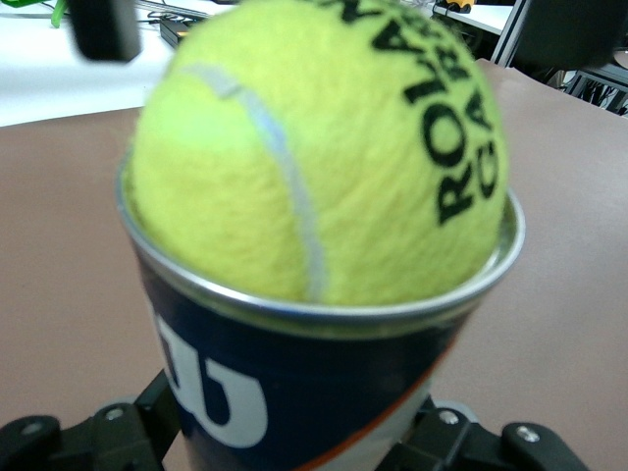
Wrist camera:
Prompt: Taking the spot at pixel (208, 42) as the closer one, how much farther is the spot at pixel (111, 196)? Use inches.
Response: 12.1

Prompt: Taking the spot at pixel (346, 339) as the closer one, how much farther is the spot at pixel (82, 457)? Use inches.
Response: 1.3

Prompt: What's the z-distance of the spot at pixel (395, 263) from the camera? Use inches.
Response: 2.7

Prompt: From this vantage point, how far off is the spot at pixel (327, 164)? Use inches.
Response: 2.5

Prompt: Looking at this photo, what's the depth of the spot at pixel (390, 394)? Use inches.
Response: 3.3

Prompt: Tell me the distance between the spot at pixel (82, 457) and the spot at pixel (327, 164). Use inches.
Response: 4.0

